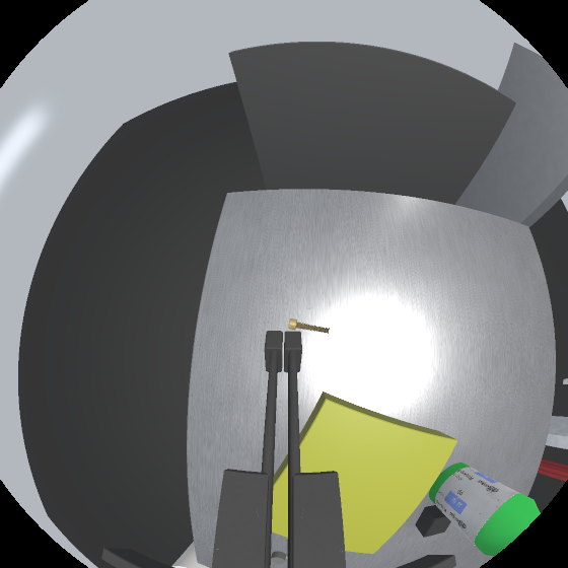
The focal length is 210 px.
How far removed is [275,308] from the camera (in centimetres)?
19.6

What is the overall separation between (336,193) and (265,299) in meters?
0.15

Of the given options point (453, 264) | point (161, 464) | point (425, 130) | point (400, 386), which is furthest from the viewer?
point (161, 464)

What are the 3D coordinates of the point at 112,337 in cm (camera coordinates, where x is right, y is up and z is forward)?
(-130.7, -40.5, 122.7)

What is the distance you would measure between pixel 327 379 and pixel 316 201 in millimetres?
189

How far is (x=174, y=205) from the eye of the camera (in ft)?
5.11

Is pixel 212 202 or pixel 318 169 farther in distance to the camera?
pixel 212 202

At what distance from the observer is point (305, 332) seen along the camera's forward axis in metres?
0.19

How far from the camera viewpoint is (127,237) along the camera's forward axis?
1.53 meters

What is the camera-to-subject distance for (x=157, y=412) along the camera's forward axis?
101.7 cm

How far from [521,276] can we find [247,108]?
20.44 inches

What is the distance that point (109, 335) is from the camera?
4.056ft

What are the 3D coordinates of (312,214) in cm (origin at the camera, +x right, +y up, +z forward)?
(3.2, 7.7, 22.7)

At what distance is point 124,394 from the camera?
1.07m

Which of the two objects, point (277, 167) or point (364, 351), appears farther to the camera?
point (277, 167)

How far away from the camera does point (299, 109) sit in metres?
0.29

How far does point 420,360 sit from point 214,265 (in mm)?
228
